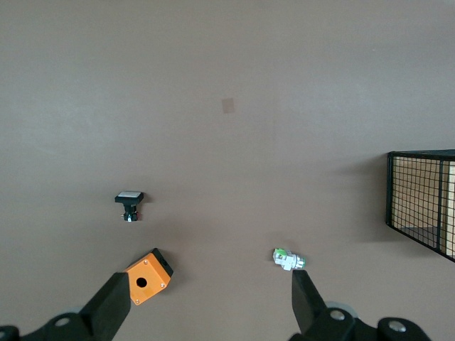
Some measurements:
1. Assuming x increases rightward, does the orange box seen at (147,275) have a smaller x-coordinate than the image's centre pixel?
yes
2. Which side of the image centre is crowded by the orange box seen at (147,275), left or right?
left
